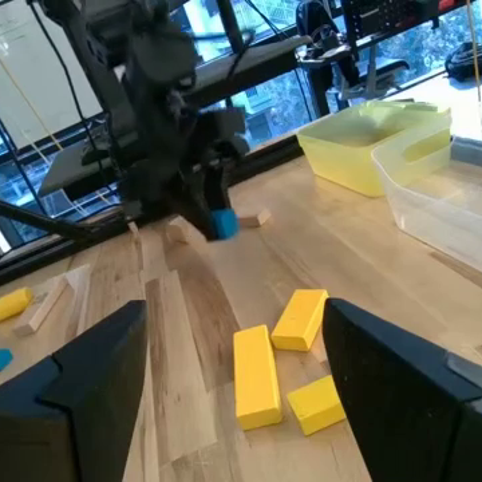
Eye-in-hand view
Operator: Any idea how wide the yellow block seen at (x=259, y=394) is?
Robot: 3.0 cm, roughly.
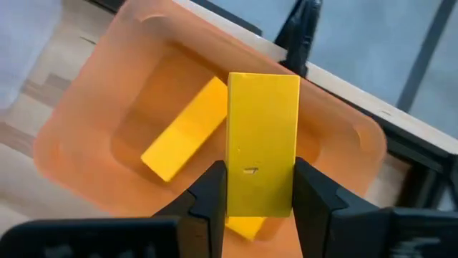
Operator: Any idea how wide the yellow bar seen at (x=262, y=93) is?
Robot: 2.7 cm, roughly.
